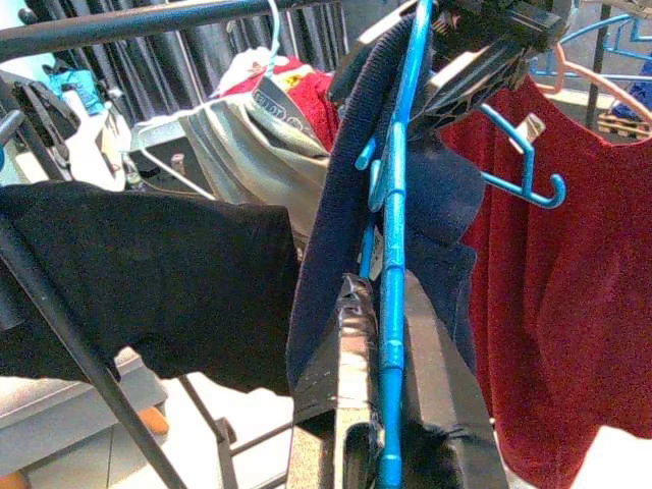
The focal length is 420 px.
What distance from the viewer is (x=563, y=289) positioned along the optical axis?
0.435 metres

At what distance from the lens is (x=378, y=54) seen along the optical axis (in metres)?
0.131

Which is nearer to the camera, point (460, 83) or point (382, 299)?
point (382, 299)

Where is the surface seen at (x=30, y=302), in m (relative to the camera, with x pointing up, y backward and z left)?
(-0.049, -0.343, 0.249)

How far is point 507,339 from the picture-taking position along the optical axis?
51.5cm

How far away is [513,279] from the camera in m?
0.484

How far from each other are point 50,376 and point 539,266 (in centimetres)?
51.9

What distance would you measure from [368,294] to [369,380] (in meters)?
0.022

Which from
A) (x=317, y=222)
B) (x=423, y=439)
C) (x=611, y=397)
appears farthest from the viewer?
(x=611, y=397)

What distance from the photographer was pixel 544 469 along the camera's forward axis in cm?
56.2

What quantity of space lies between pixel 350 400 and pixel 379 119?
0.101m

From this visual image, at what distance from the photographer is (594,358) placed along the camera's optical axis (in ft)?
1.440

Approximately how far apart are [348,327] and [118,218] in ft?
1.001

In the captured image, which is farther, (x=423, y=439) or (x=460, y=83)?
(x=460, y=83)

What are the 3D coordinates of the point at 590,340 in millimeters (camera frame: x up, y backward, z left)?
(-104, -434, -279)

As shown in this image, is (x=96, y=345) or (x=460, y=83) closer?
(x=460, y=83)

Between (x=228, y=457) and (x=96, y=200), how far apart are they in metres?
0.811

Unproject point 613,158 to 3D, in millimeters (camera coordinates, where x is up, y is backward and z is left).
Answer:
(76, -365, -255)

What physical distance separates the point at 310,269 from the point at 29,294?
30.3 cm

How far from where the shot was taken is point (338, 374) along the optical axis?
0.066m

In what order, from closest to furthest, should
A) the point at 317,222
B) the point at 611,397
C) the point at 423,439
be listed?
1. the point at 423,439
2. the point at 317,222
3. the point at 611,397

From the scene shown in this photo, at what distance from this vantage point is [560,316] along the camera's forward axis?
17.55 inches

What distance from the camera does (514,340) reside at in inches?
20.25
